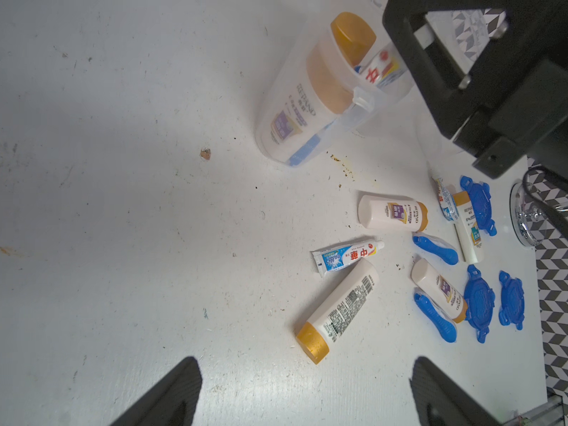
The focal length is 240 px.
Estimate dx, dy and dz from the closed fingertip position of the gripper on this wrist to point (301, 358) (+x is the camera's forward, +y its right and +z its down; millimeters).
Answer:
(154, 15, 90)

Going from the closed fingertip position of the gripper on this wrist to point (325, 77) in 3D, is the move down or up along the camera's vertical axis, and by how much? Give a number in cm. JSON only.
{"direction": "up", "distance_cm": 14.5}

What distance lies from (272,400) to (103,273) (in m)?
0.185

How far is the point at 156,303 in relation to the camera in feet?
0.653

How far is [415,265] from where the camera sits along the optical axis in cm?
35.3

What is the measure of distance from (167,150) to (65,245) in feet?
0.339

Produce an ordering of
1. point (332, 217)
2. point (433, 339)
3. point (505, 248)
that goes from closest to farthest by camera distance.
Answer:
point (332, 217) → point (433, 339) → point (505, 248)

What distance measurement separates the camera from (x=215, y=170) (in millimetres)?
241

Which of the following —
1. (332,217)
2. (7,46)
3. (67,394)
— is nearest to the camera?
(67,394)

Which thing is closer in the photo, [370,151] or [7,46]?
[7,46]

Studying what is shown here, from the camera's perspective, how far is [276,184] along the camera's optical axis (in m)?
0.269

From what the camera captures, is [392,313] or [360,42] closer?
[360,42]

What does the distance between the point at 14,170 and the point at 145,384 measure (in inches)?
6.88

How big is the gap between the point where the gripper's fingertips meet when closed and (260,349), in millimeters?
156

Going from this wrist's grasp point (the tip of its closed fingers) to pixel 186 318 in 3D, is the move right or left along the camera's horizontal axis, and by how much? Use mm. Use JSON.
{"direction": "left", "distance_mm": 88}

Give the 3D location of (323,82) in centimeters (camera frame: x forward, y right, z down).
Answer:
(17.5, 2.9, -8.7)

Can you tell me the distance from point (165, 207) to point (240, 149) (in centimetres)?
9.3

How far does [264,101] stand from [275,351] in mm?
252

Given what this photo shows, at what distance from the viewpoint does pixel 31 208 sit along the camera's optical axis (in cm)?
17.9

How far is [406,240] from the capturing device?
0.353 m

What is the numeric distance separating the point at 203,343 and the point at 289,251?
117mm

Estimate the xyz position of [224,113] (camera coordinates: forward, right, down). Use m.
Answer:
(0.256, -0.061, -0.096)

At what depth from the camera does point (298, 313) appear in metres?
0.254

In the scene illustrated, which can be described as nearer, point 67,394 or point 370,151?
point 67,394

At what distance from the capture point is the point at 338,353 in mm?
267

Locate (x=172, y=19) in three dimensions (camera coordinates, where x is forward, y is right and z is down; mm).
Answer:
(249, -108, -177)

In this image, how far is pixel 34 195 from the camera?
0.180 metres
